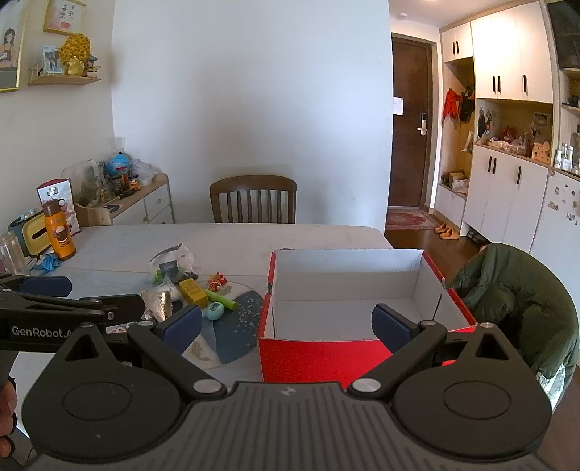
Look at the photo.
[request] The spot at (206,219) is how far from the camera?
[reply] ~1.58 m
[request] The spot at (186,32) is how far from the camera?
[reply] ~1.09 m
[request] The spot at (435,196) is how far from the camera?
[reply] ~2.90 m
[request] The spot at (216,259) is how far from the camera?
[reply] ~0.67 m
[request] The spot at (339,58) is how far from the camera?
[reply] ~1.17 m
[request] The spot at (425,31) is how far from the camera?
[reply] ~2.08 m
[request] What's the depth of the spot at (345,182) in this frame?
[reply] ~1.47 m
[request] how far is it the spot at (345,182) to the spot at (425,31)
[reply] ~2.49 m
